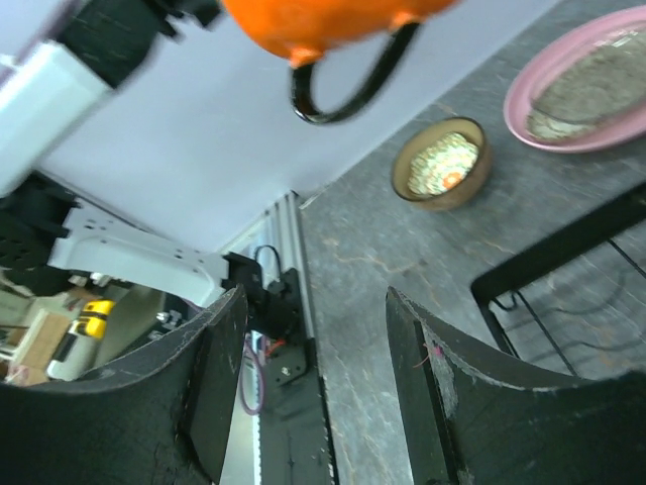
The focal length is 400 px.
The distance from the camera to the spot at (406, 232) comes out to fifty-six centimetres.
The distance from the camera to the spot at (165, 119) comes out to seventy centimetres.
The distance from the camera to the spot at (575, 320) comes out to thirty-six centimetres.
